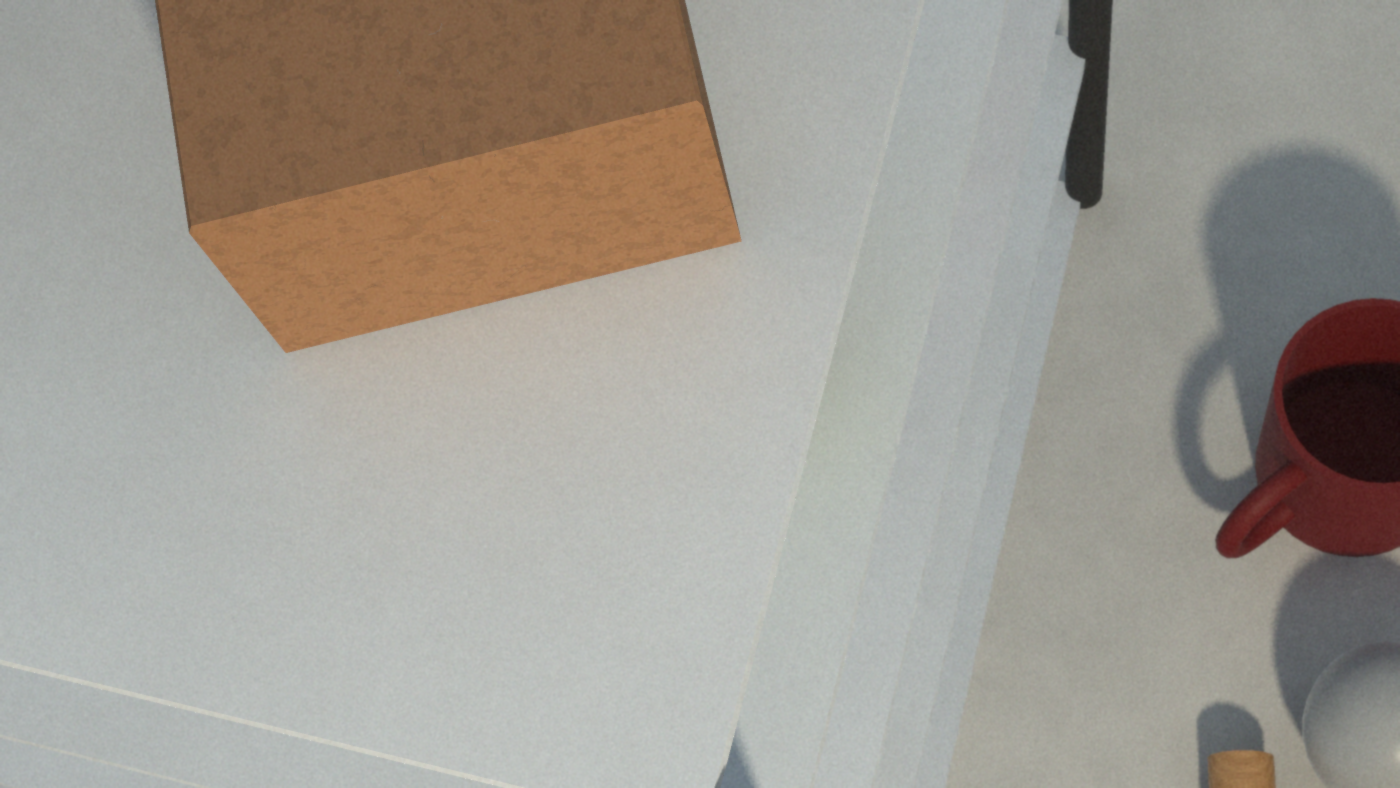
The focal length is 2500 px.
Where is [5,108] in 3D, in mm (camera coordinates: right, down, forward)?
(-146, -60, 525)

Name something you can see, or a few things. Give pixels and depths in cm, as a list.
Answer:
- mug (1339, 430): 100.3 cm

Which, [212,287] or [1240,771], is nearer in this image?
[212,287]

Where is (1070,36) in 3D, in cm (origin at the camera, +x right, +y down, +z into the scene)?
(13.6, -13.1, 91.9)

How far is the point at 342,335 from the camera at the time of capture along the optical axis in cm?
49.4

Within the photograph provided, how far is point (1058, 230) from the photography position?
3.429 ft

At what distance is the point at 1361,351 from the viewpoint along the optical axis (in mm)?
977

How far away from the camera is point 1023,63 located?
78.6 cm

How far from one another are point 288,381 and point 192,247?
3.7cm

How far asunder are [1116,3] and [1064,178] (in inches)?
3.38

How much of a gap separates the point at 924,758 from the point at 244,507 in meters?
0.54

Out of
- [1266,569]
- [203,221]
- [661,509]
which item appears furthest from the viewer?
[1266,569]

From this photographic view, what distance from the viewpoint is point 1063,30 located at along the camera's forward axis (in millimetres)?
1083

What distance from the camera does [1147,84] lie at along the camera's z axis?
3.509 feet

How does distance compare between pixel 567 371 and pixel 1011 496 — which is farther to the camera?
pixel 1011 496

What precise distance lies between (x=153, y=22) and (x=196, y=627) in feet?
0.44

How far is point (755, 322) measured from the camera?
48.7 centimetres

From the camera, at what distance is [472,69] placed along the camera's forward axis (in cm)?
44.3
